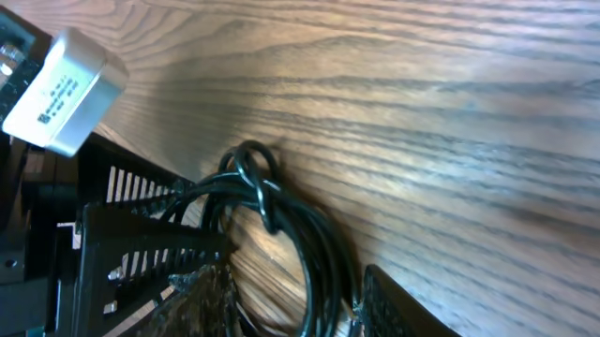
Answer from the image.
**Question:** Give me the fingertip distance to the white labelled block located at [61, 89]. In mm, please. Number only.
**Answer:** 110

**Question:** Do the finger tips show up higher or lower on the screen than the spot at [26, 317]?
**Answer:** higher

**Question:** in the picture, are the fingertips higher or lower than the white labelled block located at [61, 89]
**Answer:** lower

